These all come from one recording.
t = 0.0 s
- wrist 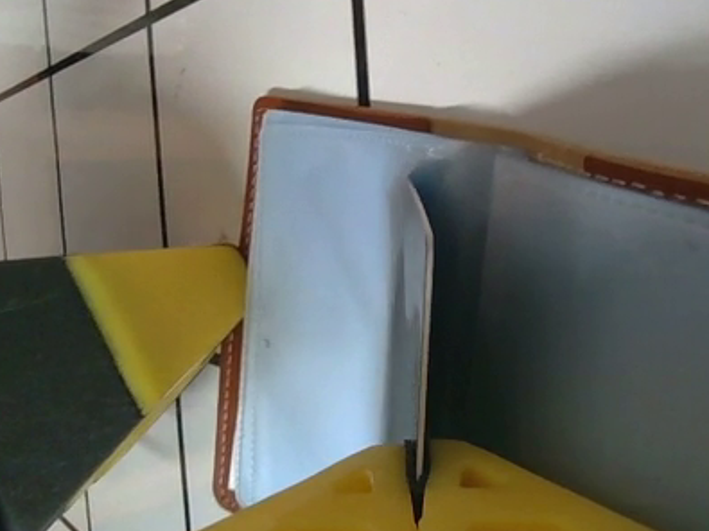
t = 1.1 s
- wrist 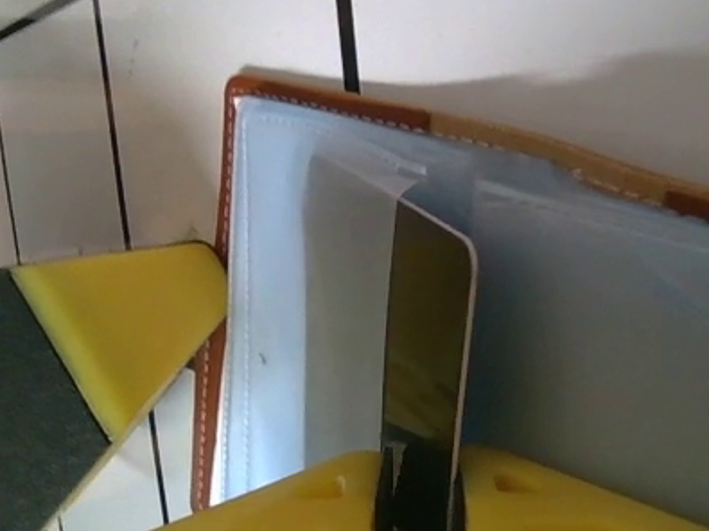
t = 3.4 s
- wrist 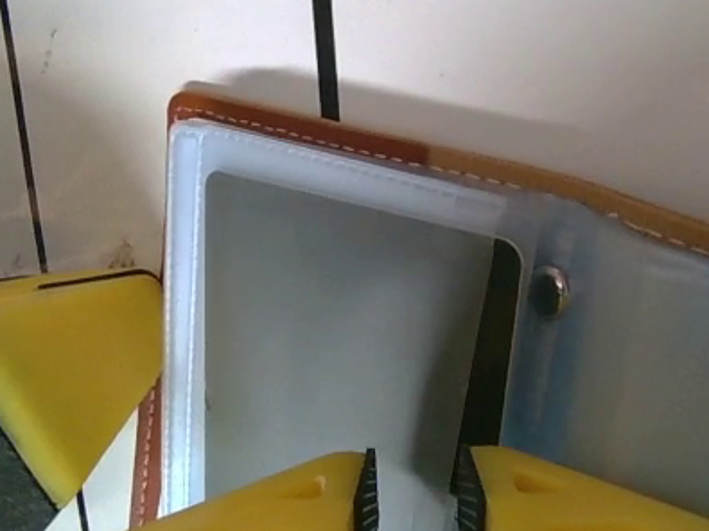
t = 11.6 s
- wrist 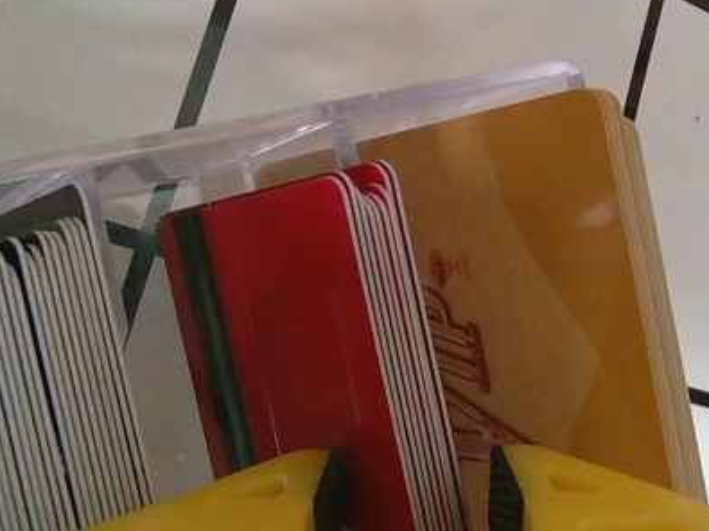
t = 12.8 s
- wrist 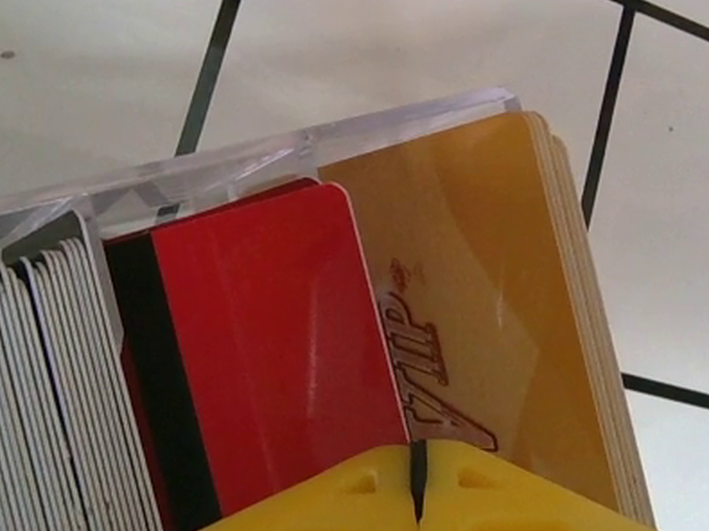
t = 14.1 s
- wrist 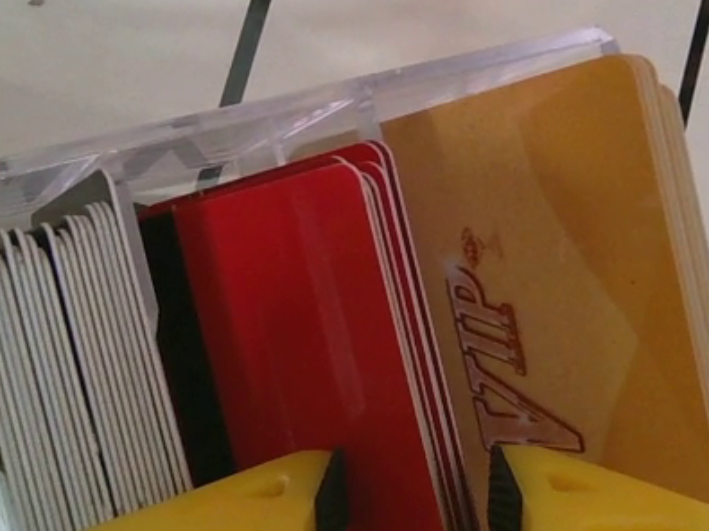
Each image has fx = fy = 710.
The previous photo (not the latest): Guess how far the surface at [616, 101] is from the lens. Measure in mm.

~184 millimetres.

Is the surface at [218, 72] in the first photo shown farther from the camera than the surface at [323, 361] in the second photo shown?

Yep.

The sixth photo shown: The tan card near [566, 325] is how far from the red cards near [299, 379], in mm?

~35 millimetres.

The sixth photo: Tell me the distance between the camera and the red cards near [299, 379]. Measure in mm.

~91 millimetres.

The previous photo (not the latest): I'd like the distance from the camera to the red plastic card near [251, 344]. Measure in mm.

~103 millimetres.

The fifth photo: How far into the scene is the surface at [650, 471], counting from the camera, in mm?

~185 millimetres.

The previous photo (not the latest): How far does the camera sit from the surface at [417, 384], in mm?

~114 millimetres.

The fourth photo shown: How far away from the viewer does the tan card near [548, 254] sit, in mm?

~92 millimetres.

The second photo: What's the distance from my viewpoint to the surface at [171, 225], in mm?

~180 millimetres.

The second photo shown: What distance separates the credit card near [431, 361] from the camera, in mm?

~91 millimetres.

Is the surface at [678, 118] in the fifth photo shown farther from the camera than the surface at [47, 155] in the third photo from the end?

Yep.

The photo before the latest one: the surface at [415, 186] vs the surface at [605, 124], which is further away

The surface at [605, 124].

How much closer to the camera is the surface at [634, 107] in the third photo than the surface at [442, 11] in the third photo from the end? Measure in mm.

75 millimetres.

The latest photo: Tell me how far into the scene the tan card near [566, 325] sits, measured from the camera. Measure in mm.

~89 millimetres.

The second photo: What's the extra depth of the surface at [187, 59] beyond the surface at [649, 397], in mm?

~77 millimetres.

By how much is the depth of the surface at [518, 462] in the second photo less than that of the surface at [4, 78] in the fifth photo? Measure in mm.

68 millimetres.

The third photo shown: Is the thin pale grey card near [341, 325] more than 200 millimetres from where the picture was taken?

Nope.

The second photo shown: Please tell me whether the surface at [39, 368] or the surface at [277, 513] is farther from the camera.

The surface at [39, 368].

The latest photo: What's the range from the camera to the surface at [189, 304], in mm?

~96 millimetres.

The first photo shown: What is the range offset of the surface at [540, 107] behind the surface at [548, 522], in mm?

~36 millimetres.

